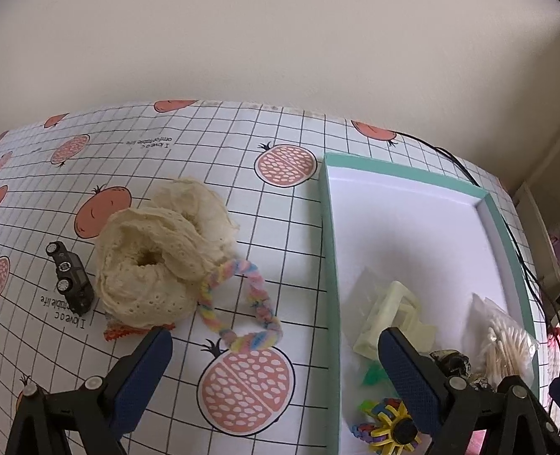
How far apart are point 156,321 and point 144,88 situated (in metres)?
0.405

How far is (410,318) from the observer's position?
154 mm

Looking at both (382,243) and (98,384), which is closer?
(98,384)

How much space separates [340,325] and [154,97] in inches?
17.37

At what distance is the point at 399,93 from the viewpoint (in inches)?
12.63

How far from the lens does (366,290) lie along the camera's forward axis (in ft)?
0.629

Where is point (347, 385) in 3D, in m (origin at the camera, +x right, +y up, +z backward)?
(0.048, -0.108, -0.149)

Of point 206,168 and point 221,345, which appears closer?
point 221,345

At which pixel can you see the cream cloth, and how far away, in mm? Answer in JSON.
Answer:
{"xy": [158, 259], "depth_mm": 157}

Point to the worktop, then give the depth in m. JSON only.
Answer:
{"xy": [300, 204], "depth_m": 0.237}

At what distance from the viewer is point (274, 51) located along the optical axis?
30.8 cm

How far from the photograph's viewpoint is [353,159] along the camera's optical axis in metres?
0.241

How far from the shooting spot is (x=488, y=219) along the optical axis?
0.247m

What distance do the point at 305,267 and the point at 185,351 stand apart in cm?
11.2

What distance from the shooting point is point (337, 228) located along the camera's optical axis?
0.222m

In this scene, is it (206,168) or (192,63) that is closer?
(206,168)

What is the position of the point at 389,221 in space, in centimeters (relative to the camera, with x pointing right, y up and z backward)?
(10.6, 0.7, -23.3)

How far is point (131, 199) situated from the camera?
8.91 inches

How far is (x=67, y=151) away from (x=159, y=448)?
0.391 metres
